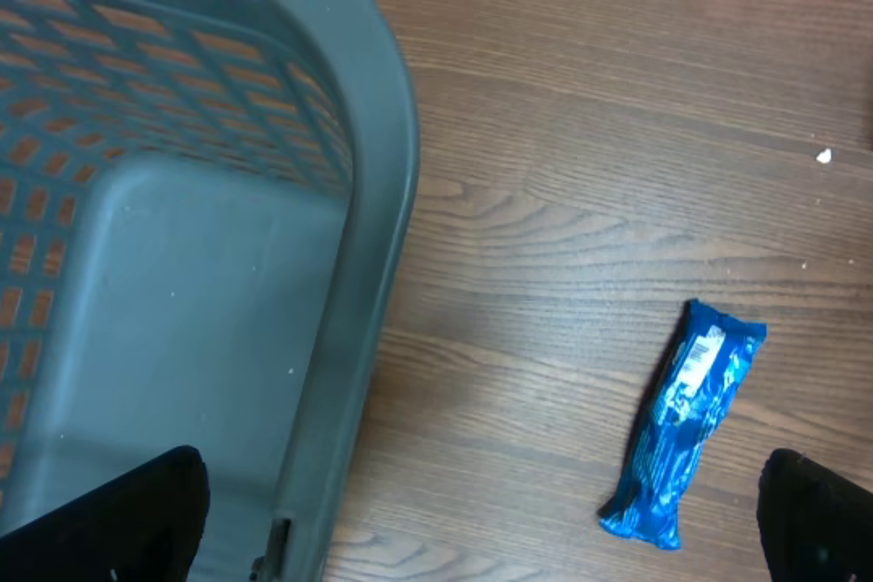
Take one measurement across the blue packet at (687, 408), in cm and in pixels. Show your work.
True size ≈ 18.0 cm
Endpoints: (636, 536), (726, 315)
Apparent size = √((726 − 636)² + (536 − 315)²) = 239 px
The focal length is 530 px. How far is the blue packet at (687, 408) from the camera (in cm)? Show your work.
Depth = focal length × true size ÷ apparent size = 530 × 18.0 ÷ 239 = 39.9 cm
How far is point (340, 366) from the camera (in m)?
0.13
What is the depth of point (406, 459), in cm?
41.5
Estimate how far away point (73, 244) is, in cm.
39.2
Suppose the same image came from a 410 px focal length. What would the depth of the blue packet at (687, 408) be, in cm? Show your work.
Depth = focal length × true size ÷ apparent size = 410 × 18.0 ÷ 239 = 30.9 cm
